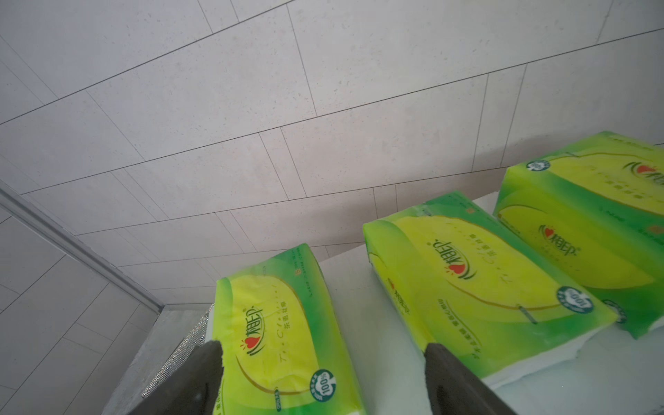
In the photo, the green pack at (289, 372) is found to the left of the gripper.
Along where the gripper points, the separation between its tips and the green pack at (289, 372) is 1.2 inches.
